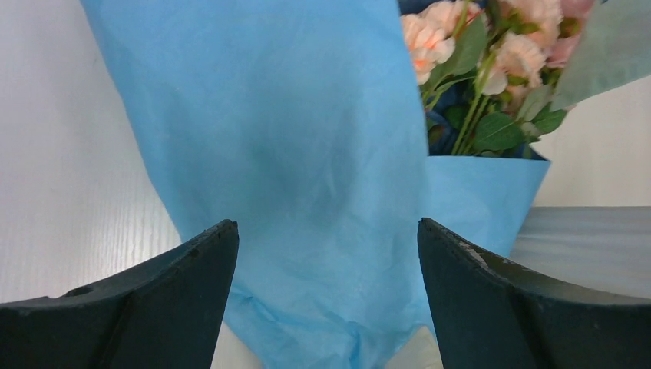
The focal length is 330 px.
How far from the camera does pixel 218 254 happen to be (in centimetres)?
12.2

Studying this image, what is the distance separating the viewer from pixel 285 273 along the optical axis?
0.685 feet

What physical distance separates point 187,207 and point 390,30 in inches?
6.23

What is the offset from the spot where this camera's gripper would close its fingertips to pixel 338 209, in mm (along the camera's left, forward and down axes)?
(-7, 54, -4)

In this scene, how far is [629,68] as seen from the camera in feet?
0.785

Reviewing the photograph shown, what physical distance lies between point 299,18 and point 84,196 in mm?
184

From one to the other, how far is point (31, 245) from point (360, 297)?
0.213m

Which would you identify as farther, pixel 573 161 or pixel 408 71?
pixel 573 161

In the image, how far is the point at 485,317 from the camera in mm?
83

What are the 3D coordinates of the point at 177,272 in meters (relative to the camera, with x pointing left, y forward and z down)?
(0.042, 0.090, 0.024)

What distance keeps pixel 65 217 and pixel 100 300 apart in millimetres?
201

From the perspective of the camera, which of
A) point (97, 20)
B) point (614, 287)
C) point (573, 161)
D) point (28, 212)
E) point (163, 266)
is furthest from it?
point (573, 161)

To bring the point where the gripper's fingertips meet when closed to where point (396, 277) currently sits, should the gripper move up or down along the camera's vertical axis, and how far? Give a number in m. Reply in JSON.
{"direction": "down", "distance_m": 0.040}

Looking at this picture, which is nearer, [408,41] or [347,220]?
[347,220]

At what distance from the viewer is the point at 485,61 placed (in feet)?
1.012

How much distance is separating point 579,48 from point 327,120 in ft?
0.828

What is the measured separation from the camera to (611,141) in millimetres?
424

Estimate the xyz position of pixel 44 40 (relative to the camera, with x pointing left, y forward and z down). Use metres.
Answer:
(0.193, 0.221, -0.098)

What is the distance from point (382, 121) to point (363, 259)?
0.086 metres

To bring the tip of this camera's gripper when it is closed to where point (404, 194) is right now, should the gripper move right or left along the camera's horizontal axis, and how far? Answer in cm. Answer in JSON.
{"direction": "right", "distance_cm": 4.7}

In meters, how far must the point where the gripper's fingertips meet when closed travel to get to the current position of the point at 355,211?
0.057

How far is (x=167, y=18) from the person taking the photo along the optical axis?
176mm

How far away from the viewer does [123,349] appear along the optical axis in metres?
0.066

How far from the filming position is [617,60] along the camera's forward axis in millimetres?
249

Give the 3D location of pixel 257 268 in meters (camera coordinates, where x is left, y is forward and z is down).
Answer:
(0.046, 0.208, 0.052)

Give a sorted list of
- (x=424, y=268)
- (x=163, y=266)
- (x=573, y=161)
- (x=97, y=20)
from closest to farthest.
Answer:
(x=163, y=266) < (x=424, y=268) < (x=97, y=20) < (x=573, y=161)
